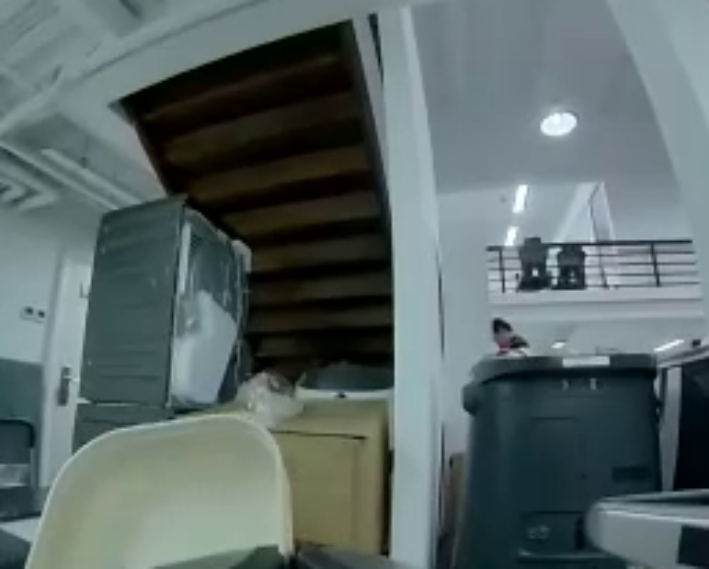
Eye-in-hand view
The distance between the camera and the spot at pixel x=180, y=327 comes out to 1.43 m.
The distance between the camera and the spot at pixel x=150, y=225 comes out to 1.54 m.
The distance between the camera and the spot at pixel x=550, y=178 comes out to 5.32 m.
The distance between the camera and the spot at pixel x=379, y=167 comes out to 2.08 m.
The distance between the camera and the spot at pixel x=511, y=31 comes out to 3.29 m.
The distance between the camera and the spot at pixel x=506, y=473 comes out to 1.08 m.
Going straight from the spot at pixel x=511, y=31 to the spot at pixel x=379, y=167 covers 2.32 m.
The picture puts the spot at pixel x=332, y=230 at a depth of 2.39 m.
